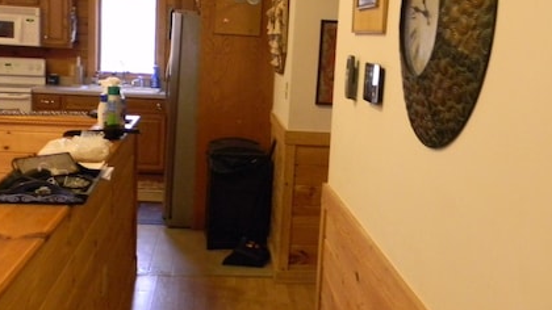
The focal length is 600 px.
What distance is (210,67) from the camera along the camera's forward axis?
14.3 feet

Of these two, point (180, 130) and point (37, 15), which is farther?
point (37, 15)

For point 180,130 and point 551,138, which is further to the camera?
point 180,130

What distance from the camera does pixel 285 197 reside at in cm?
360

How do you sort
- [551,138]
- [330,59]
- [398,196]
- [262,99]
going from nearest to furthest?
1. [551,138]
2. [398,196]
3. [330,59]
4. [262,99]

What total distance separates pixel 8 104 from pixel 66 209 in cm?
463

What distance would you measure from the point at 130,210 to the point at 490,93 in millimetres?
2759

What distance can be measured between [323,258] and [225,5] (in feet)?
8.10

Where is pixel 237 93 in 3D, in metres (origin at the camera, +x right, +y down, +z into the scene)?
(-0.28, -0.45, 4.39)

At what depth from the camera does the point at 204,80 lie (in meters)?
4.38

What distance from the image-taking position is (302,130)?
3.57 m

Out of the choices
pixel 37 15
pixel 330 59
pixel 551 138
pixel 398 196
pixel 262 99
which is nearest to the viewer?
pixel 551 138

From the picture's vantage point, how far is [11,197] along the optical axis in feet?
5.19

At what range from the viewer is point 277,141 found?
3.96m

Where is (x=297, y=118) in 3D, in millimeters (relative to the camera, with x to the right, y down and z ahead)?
(128, -214, 3566)

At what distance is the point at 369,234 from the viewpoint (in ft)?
5.48

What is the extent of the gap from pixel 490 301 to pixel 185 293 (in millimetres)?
2750

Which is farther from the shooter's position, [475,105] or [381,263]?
[381,263]

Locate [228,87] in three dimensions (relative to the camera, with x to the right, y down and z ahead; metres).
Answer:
(-0.35, -0.49, 4.38)

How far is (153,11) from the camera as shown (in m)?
6.28

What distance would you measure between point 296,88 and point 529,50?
2.72m

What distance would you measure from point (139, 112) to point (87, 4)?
136cm

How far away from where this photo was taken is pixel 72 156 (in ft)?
6.90
